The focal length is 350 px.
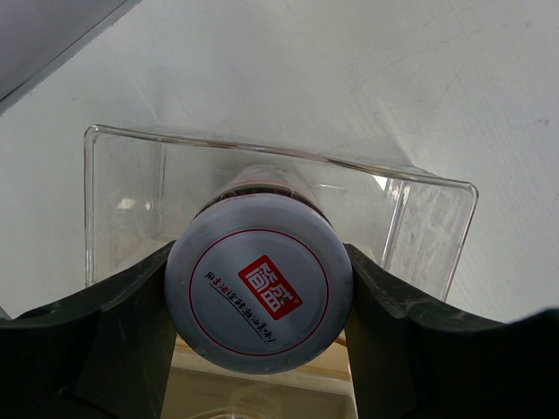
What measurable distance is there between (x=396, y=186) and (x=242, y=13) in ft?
0.418

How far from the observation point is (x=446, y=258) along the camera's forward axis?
21.5 centimetres

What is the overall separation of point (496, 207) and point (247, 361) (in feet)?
0.571

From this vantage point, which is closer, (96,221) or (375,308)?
(375,308)

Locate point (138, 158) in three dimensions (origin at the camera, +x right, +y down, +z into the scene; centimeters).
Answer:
(-8.5, -3.1, 20.9)

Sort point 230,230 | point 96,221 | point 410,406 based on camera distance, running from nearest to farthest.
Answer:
point 410,406
point 230,230
point 96,221

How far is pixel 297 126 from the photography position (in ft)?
0.653

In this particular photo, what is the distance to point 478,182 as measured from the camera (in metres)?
0.202

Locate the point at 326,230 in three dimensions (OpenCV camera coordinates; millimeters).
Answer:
(14, 6, 105)

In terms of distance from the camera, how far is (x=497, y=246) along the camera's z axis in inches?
8.32

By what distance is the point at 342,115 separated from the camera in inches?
7.71

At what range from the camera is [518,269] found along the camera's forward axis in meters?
0.215

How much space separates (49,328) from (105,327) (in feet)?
0.060

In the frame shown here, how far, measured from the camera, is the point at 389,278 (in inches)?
3.98

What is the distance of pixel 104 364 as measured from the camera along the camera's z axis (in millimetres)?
76

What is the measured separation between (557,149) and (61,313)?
24.0 cm

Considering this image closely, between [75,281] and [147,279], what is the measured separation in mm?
170

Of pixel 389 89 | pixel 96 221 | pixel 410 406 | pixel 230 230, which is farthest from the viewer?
pixel 96 221

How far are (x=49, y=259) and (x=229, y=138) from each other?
0.488ft

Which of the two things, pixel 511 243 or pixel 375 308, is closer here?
pixel 375 308

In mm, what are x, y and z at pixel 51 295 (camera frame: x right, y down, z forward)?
(-158, 59, 239)

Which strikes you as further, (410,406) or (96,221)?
(96,221)

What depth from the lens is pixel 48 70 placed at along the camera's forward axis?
20.3 centimetres
